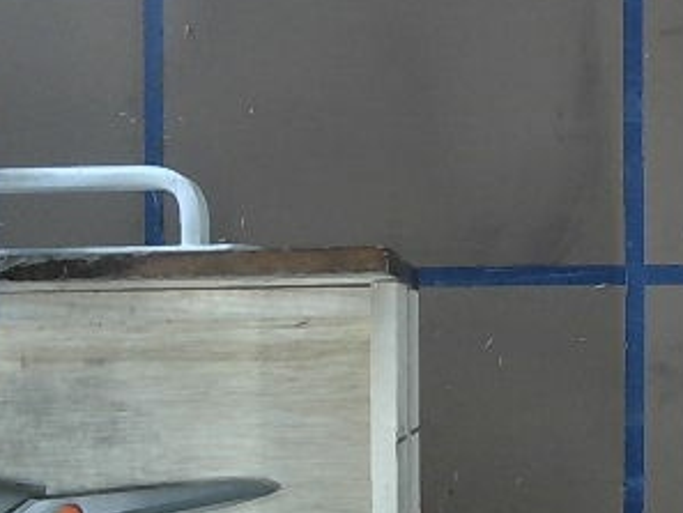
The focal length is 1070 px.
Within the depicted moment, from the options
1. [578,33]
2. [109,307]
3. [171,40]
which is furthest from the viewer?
[171,40]

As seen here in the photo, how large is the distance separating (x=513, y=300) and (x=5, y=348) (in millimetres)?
233

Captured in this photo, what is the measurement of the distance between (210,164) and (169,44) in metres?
0.064

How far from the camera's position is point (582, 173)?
522mm

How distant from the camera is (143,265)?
1.269 ft

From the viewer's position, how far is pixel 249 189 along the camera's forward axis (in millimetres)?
556

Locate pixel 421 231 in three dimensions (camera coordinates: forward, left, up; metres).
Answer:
(0.538, -0.041, 0.013)

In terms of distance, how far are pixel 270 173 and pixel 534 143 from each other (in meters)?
0.135

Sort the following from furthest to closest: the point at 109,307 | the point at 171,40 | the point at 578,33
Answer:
the point at 171,40 → the point at 578,33 → the point at 109,307

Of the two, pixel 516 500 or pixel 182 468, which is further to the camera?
pixel 516 500

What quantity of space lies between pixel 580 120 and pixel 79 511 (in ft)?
0.954

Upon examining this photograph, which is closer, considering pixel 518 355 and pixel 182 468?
pixel 182 468

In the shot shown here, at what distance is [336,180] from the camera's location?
21.55 inches

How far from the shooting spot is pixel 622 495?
51.6 centimetres

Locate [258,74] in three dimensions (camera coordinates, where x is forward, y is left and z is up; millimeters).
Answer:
(556, 41, 92)

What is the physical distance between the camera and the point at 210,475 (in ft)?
1.422

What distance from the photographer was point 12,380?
1.489 ft

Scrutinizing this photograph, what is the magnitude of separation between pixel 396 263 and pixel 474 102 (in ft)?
0.576

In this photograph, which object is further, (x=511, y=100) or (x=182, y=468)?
(x=511, y=100)

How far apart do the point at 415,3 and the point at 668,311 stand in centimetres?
19.9

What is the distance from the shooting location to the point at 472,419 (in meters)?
0.532

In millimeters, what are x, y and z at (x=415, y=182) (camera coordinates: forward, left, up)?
(539, -37, 37)

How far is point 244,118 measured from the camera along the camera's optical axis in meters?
0.557
